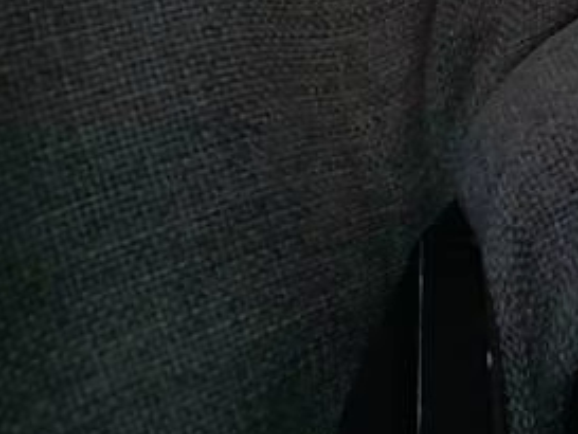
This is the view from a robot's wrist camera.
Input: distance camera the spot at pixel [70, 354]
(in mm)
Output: 84 mm.
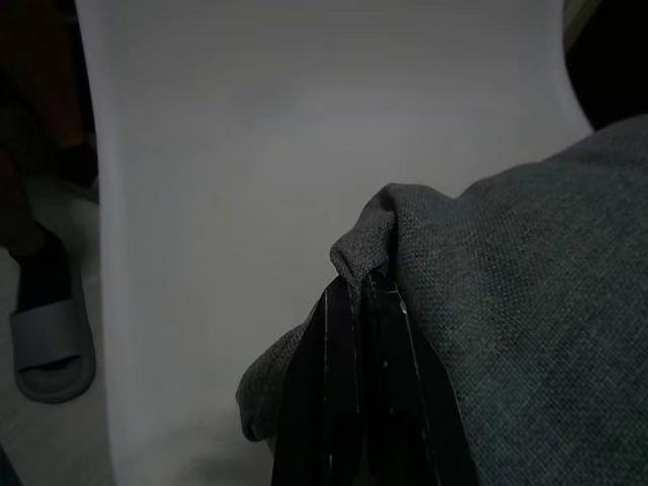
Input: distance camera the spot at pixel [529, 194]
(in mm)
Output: 127 mm.
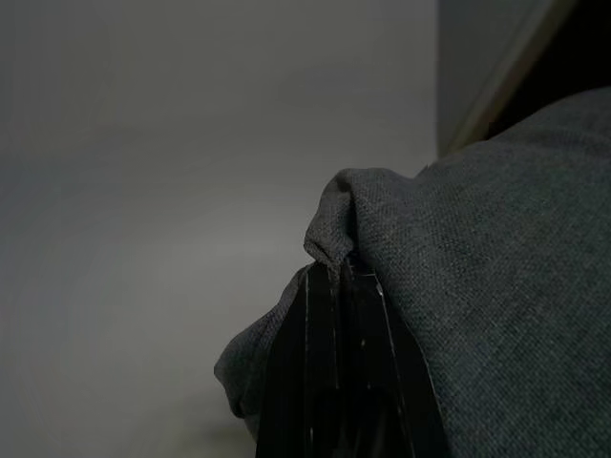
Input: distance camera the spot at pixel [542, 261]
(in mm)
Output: 94 mm.
